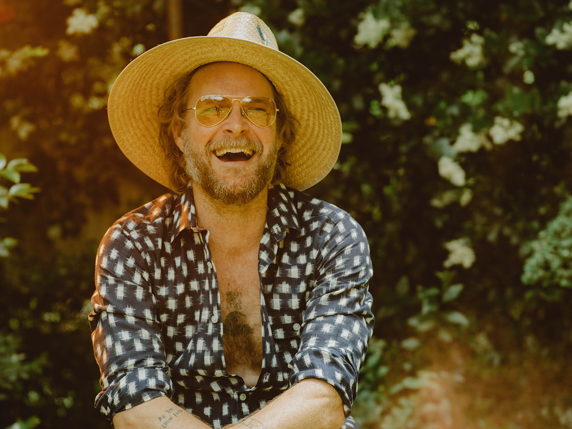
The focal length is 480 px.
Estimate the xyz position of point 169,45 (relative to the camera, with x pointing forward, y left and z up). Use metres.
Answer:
(1.79, 0.44, 0.63)

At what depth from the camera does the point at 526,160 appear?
118 inches

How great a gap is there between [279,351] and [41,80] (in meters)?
2.53

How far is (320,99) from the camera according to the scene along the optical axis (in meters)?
2.00

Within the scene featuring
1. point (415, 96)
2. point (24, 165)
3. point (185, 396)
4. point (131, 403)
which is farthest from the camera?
point (415, 96)

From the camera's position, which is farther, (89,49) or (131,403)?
(89,49)

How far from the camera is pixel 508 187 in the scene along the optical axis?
9.87ft

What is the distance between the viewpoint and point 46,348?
10.3 feet

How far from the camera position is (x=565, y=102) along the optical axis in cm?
267

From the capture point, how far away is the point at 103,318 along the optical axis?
1.58 meters

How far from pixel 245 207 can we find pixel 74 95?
1845mm

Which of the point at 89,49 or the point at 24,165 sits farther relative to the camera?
the point at 89,49

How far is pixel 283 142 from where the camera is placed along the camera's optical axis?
2.16 meters

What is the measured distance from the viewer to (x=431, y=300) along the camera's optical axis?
9.16 ft

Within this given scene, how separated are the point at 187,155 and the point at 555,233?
2.11 metres

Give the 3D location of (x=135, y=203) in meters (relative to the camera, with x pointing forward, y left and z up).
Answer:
(3.24, 1.02, 0.07)

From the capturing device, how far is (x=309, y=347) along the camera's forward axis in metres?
1.56

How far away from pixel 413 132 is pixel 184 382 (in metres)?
1.90

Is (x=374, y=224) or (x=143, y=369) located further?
(x=374, y=224)

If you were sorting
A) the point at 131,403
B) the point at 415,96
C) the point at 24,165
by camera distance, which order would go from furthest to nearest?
the point at 415,96 > the point at 24,165 > the point at 131,403

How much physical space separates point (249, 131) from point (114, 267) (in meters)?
0.71

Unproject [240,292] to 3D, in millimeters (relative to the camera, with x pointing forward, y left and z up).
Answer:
(1870, 176, -305)

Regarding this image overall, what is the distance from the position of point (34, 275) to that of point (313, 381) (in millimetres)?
2513
